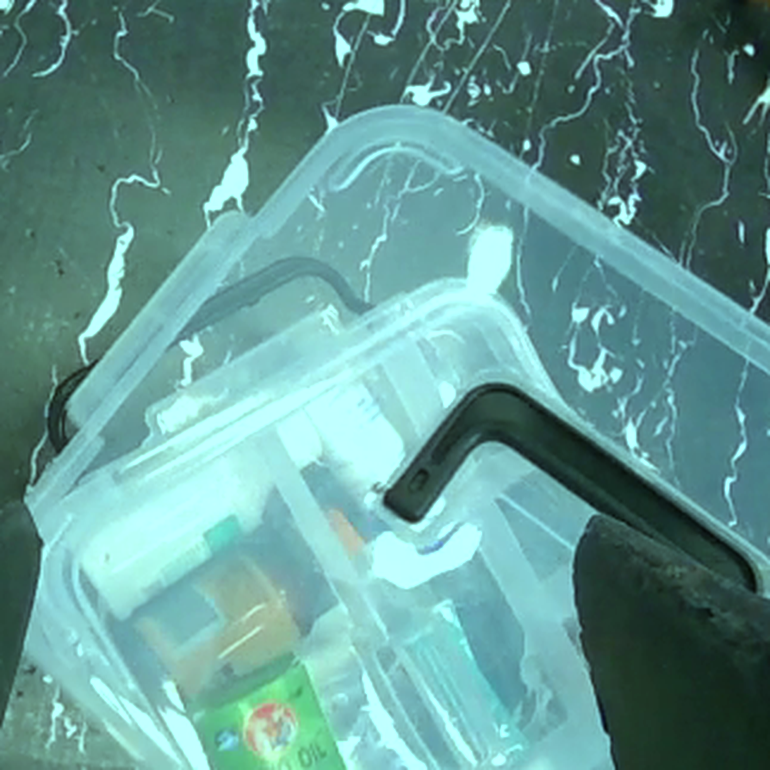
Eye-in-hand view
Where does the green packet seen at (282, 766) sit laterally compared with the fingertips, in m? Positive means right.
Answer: -0.006
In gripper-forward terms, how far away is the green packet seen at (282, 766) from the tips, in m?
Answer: 0.011
